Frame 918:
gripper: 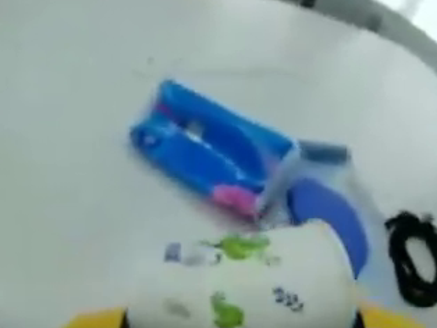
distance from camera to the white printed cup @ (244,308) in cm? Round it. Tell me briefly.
That's 9 cm.
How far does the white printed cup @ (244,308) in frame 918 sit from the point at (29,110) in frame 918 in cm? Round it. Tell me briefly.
That's roughly 28 cm.
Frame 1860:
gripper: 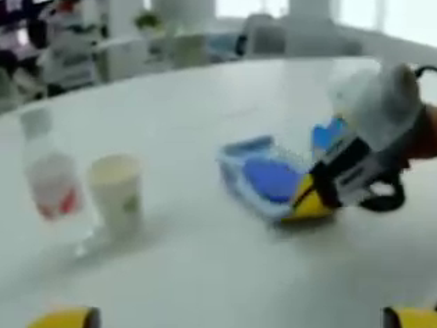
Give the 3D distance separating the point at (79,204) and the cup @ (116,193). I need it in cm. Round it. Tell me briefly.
Around 4 cm.
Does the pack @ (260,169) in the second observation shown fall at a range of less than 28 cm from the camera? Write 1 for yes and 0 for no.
0
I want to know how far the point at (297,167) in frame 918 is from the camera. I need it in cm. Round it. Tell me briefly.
28 cm from the camera.
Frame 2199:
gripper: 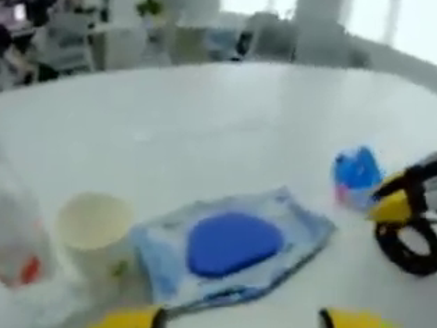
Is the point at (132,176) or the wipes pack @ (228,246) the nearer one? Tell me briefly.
Closer: the wipes pack @ (228,246)
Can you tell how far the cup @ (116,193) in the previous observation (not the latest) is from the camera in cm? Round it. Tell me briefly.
About 31 cm from the camera.
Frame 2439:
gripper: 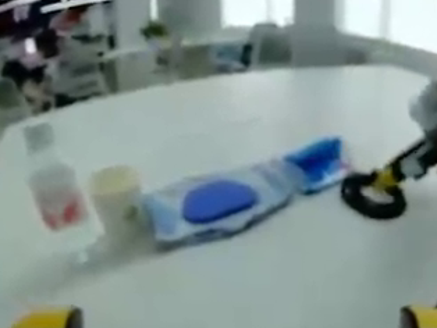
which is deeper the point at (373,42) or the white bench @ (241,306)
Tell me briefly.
The point at (373,42).
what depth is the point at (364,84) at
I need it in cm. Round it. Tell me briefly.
Close to 121 cm.
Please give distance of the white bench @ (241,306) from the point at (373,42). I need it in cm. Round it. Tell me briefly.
About 289 cm.
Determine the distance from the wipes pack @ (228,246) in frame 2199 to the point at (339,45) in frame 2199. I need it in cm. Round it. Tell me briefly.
Estimated: 173 cm.
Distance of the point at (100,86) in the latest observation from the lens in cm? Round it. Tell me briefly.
Roughly 300 cm from the viewpoint.
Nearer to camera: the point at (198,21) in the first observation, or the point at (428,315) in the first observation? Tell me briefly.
The point at (428,315) in the first observation is closer to the camera.
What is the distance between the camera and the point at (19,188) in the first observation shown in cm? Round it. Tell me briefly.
20 cm, roughly.
